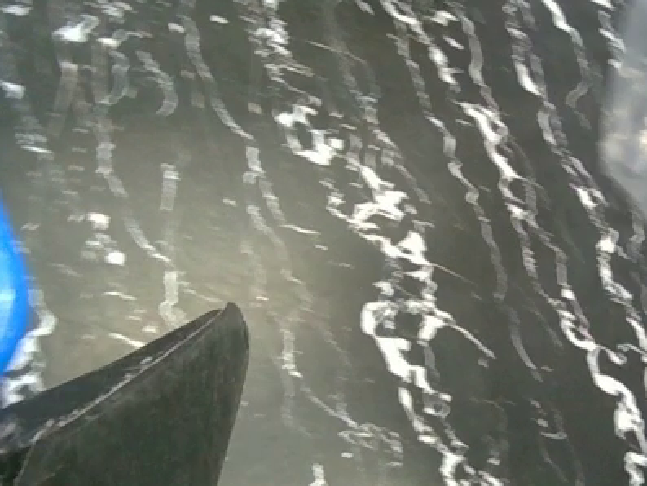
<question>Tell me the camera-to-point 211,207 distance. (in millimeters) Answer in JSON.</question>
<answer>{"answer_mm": 420}</answer>
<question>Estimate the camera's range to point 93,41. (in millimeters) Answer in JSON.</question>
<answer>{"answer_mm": 425}</answer>
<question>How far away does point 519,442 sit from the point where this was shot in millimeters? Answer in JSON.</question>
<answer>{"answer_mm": 437}</answer>
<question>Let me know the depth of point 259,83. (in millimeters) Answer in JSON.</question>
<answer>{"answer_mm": 449}</answer>
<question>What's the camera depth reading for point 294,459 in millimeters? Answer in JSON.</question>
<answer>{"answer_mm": 396}</answer>
